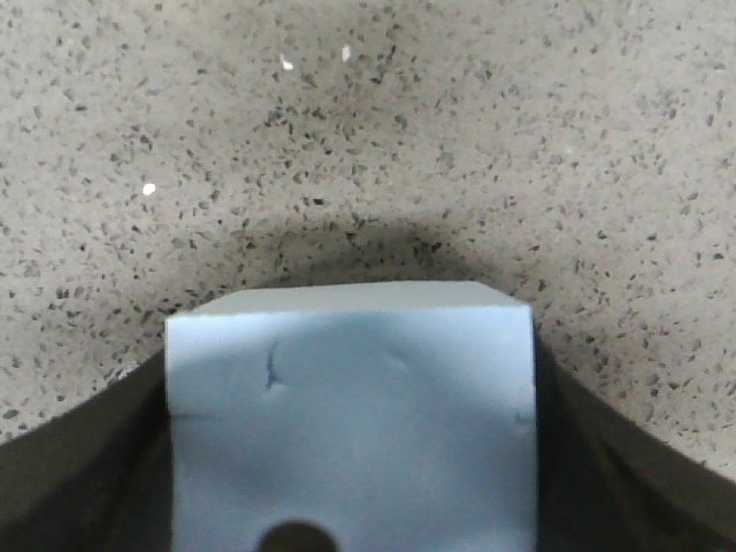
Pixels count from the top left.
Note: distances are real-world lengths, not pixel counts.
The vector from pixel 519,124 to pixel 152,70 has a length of 9.6 cm.
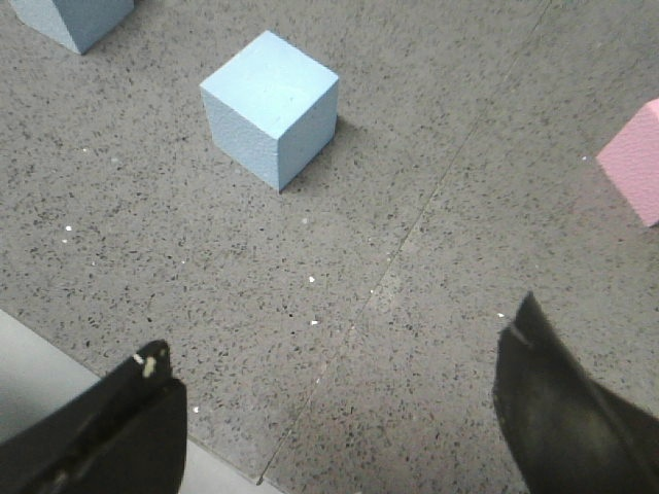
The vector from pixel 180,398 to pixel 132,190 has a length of 24.5 cm.
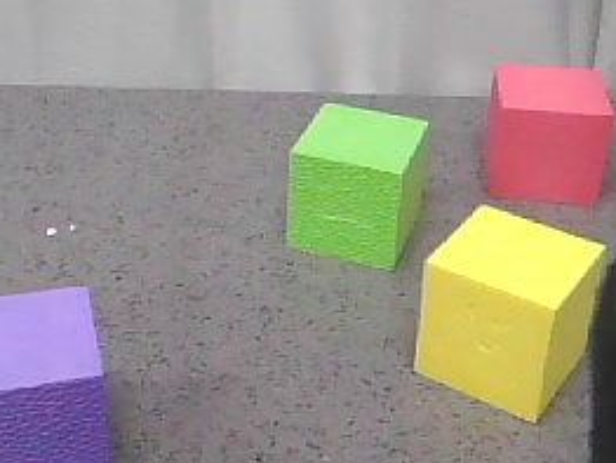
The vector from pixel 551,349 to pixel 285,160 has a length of 25.3 cm.
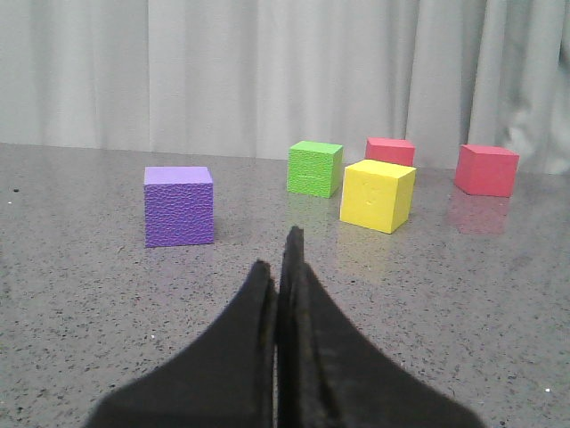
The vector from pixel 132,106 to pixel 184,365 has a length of 73.5 cm.
